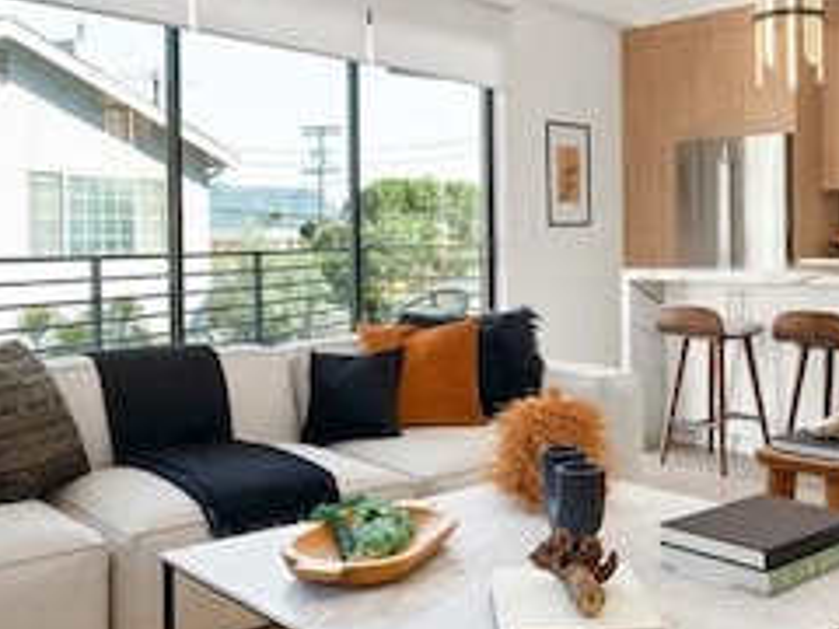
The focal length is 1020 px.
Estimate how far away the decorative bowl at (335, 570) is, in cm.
202.6
